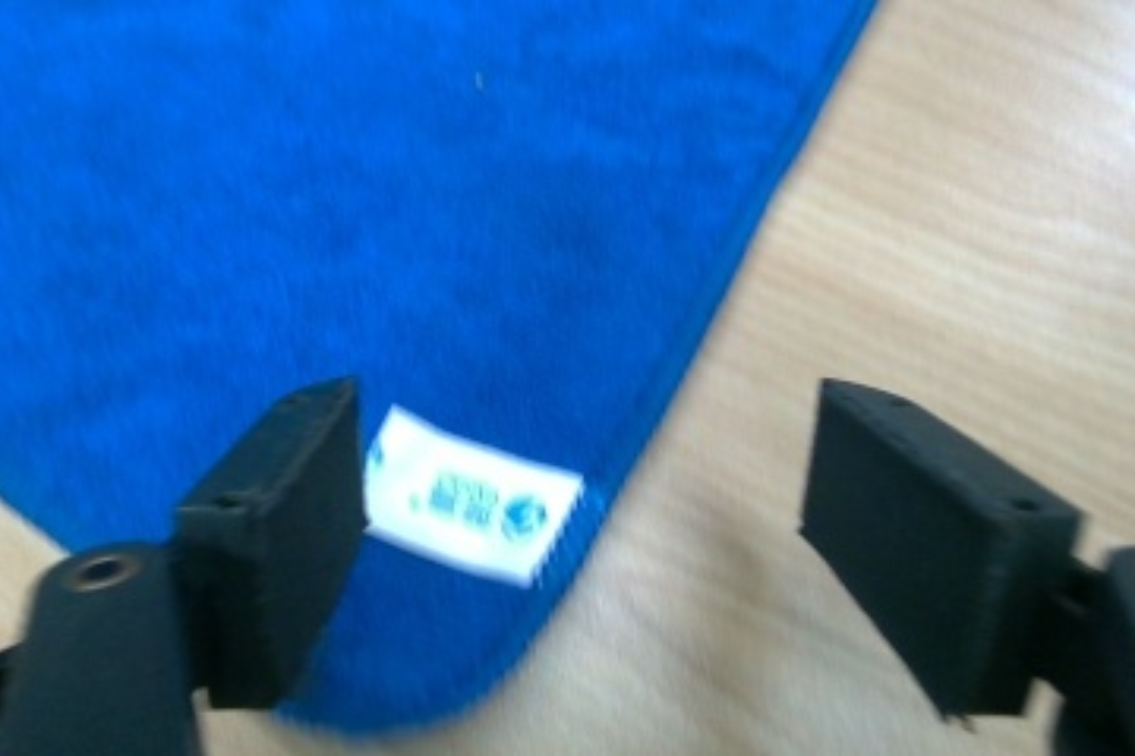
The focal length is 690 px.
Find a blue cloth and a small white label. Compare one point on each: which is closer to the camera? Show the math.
Blue cloth: at (332, 206), depth ≈ 15.0 cm
Small white label: at (477, 496), depth ≈ 12.3 cm
Depths: 12.3 < 15.0
Answer: small white label
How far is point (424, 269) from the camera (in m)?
0.144
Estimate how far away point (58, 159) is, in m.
0.154
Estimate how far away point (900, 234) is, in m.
0.156
